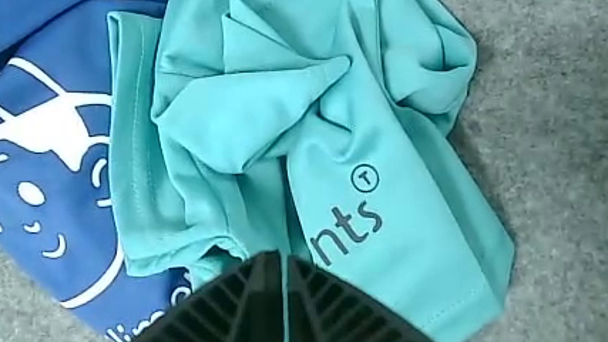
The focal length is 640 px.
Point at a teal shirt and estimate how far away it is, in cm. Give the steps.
Pixel: (288, 104)
Endpoints: (114, 104), (460, 104)
Size in the image = 460 - 114 = 346 px
True size ≈ 14.3 cm
Depth = focal length * true size / size in the image = 640 * 14.3 / 346 = 26.5 cm
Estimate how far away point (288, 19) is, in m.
0.27
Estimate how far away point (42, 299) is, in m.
0.31
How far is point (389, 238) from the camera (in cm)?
25.2
